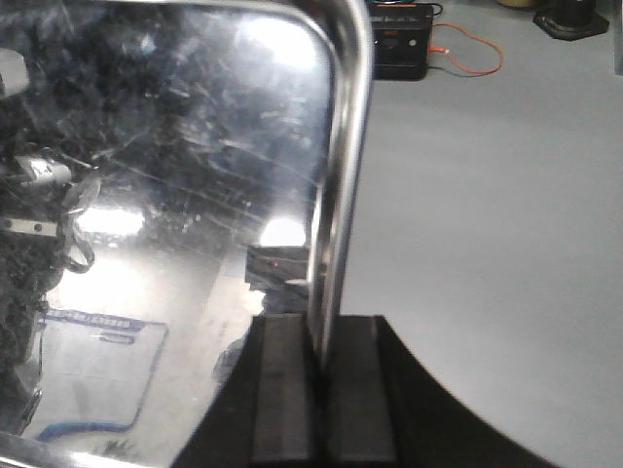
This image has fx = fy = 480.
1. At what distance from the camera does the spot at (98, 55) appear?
Approx. 19.8 cm
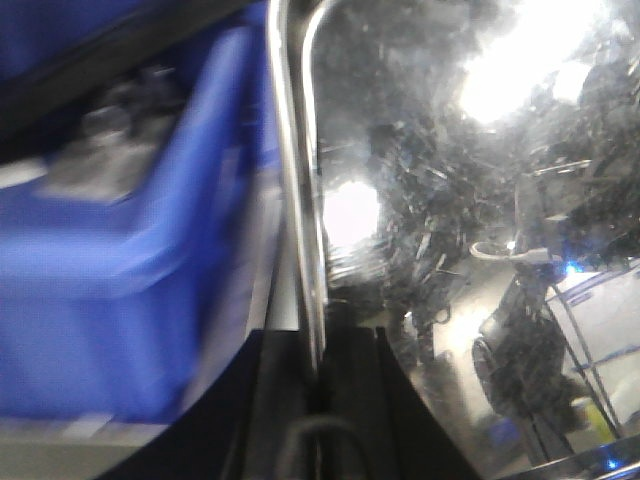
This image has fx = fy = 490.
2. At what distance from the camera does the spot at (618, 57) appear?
Approx. 13.1 cm
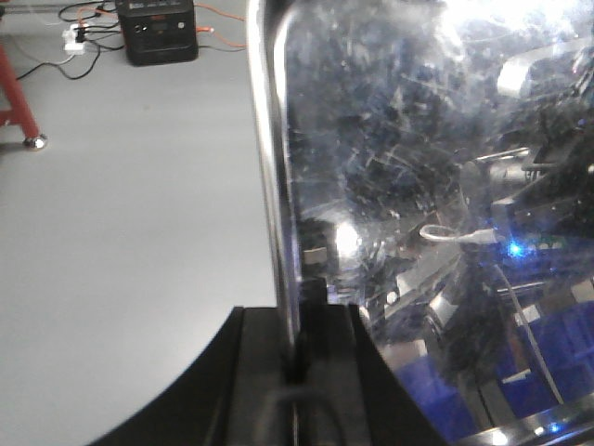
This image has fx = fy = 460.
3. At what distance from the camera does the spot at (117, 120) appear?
Approx. 196.0 cm
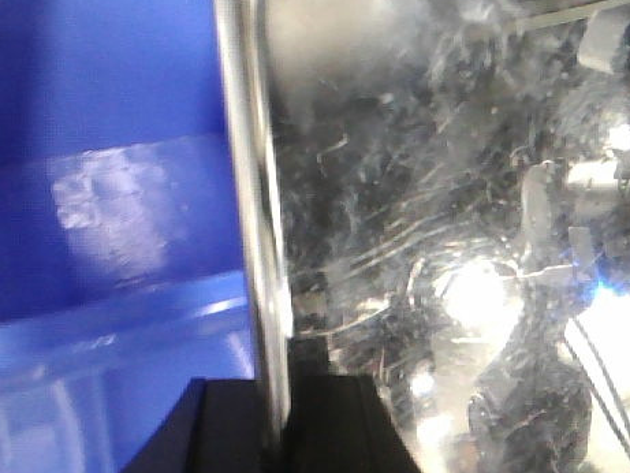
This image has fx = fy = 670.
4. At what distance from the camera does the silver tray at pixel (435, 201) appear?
Approx. 15.7 cm
